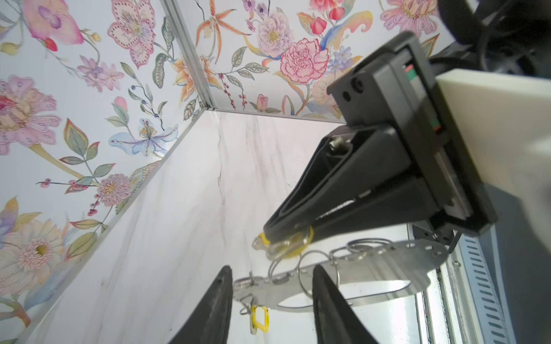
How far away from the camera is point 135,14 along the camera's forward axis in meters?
0.54

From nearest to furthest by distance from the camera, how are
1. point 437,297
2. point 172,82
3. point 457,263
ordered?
1. point 437,297
2. point 457,263
3. point 172,82

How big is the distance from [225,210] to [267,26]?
0.52 meters

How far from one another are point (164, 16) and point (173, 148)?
1.301 ft

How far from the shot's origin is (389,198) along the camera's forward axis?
0.09 m

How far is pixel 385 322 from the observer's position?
0.34m

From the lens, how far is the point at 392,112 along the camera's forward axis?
82 millimetres

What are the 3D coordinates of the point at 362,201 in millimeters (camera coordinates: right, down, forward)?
(44, 16, 94)

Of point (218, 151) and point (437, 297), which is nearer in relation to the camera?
point (437, 297)

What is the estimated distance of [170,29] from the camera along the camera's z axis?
2.131ft

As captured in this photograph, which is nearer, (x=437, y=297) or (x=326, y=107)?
(x=437, y=297)

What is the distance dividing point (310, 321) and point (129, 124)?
2.193 ft

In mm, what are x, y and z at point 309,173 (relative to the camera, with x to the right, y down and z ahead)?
(25, 4, 129)

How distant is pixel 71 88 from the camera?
1.453ft

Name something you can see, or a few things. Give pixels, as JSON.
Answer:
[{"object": "long flat grey metal keyring", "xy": [375, 269]}]

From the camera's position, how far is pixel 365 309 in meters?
0.35

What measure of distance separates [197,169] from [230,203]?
175mm

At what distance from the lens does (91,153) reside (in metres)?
0.50
